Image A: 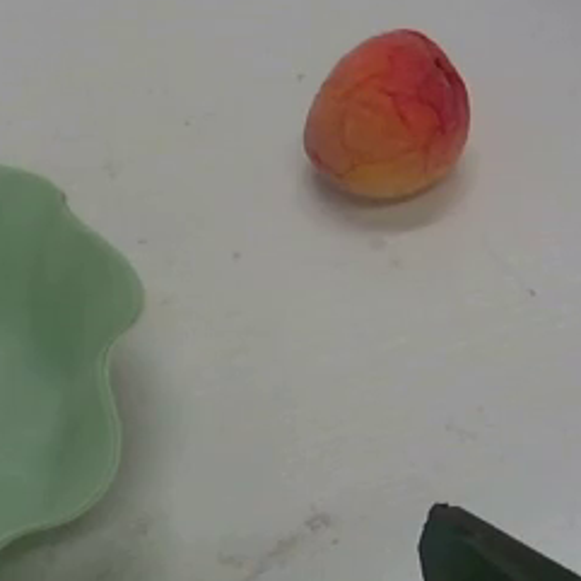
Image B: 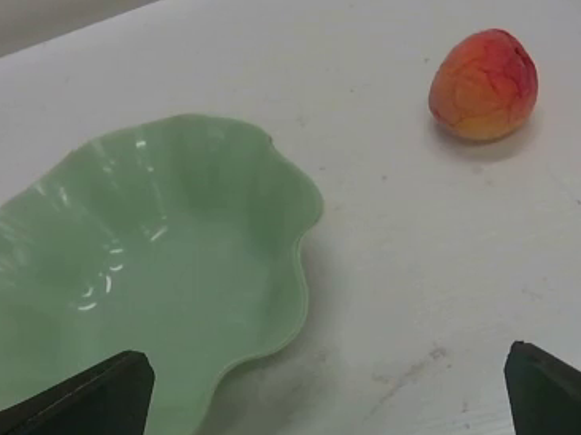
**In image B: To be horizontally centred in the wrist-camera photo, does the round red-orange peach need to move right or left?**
Left.

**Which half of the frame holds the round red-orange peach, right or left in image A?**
Right.

